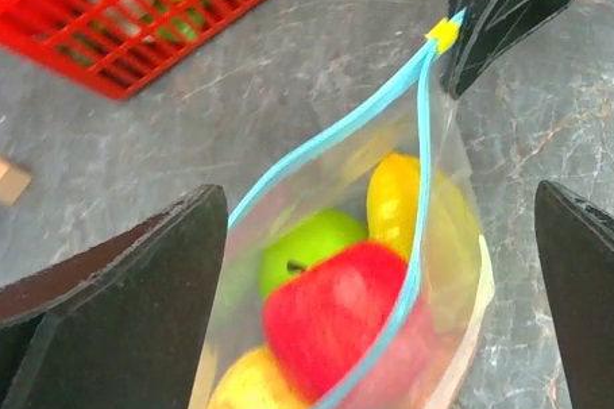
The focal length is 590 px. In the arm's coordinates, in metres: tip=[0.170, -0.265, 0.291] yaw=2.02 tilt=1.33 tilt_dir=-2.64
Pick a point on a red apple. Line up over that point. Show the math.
Red apple: at (327, 312)
Going straight down, the gripper lands at: (473, 322)
Gap right in the image ≈ -0.047 m
Gap up in the image ≈ -0.014 m
Image right, in the arm's axes = (cos(yaw), sin(yaw)) = (cos(2.02), sin(2.02)) = (-0.434, 0.901)
Image up, in the arm's axes = (-sin(yaw), cos(yaw)) = (-0.901, -0.434)
Move = gap right * image right + gap up * image up = -0.047 * (-0.434, 0.901) + (-0.014) * (-0.901, -0.434) = (0.033, -0.036) m
Goal = tip + move = (0.170, -0.265) + (0.033, -0.036) = (0.203, -0.301) m
Distance to move = sqrt(0.033^2 + (-0.036)^2) = 0.049 m
Lined up before the move (within 0.02 m)? 0.049 >= 0.02, so no
